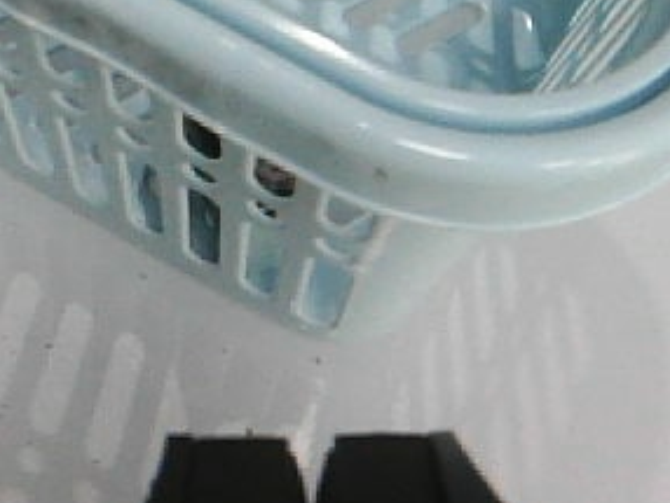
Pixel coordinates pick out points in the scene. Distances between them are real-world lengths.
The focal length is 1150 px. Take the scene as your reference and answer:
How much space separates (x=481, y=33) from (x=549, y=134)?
0.24m

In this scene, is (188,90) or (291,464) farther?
(188,90)

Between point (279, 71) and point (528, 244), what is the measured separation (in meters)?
0.22

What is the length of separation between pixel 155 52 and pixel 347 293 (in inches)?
5.05

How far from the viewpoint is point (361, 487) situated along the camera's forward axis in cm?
10.6

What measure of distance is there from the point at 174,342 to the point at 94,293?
30 mm

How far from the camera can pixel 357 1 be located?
0.42 m

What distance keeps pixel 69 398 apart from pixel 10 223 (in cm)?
6.2

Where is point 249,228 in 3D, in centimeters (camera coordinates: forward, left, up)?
(29.9, 2.2, 0.6)

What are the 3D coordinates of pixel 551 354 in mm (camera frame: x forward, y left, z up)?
(380, -70, -33)

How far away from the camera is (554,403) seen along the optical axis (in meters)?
0.37

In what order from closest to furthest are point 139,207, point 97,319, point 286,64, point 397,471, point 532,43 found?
point 397,471
point 286,64
point 139,207
point 97,319
point 532,43

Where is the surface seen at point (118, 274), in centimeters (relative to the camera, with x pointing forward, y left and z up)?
(36.8, 7.0, -0.8)

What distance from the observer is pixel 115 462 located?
0.35m

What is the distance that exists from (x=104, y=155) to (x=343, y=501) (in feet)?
0.72

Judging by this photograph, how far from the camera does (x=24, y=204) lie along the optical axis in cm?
37.3

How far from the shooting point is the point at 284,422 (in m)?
0.36

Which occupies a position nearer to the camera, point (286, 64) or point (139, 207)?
point (286, 64)

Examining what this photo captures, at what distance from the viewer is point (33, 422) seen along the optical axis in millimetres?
347

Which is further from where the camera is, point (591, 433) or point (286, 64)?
point (591, 433)

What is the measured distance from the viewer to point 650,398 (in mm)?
379

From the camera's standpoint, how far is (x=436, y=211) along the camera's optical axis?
0.20m

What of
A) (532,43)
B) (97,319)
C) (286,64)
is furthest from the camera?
(532,43)
